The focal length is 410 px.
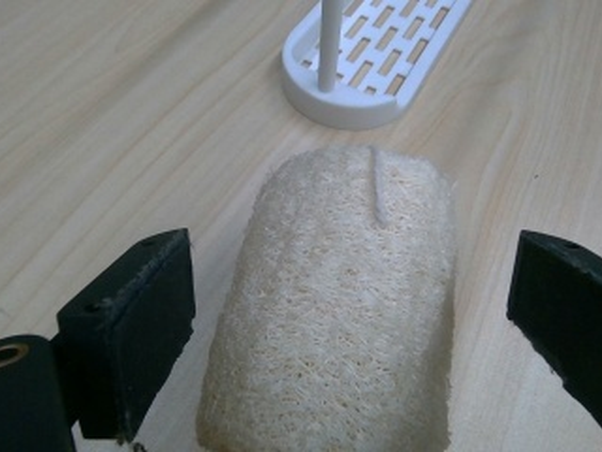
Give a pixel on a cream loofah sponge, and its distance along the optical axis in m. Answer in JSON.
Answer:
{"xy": [335, 302], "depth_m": 0.092}

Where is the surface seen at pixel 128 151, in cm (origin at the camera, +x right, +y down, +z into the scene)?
(-7.7, -3.3, 18.5)

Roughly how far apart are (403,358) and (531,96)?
174 millimetres

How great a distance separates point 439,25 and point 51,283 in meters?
0.225

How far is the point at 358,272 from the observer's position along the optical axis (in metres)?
0.096

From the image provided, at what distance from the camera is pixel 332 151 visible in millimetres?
113

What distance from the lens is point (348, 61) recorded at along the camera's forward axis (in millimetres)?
208

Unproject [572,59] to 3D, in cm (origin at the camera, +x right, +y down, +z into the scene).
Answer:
(14.8, -9.1, 21.5)

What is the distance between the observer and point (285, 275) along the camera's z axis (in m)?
0.097

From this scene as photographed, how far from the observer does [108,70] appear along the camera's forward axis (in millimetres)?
208

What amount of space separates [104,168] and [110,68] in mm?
62

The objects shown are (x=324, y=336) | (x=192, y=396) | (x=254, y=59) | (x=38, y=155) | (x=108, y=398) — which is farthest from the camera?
(x=254, y=59)

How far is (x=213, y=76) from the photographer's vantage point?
207 millimetres

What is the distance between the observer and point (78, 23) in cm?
22.4

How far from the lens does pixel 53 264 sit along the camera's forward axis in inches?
6.32

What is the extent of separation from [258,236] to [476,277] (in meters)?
0.095

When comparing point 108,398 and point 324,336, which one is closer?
point 108,398

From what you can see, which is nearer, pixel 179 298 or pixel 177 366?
pixel 179 298
